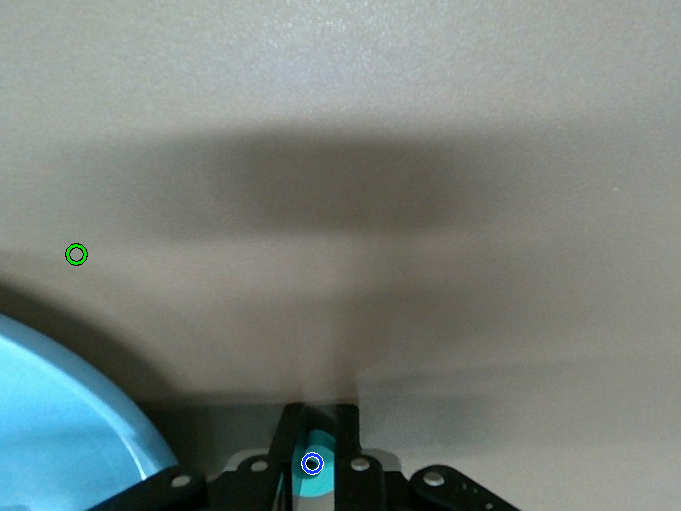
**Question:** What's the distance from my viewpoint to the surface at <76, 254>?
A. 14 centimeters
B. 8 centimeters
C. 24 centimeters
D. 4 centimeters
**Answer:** A. 14 centimeters

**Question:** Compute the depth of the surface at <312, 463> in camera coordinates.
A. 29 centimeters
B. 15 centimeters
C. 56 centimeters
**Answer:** B. 15 centimeters

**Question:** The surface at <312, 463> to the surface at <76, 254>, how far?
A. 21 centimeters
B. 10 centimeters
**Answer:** B. 10 centimeters

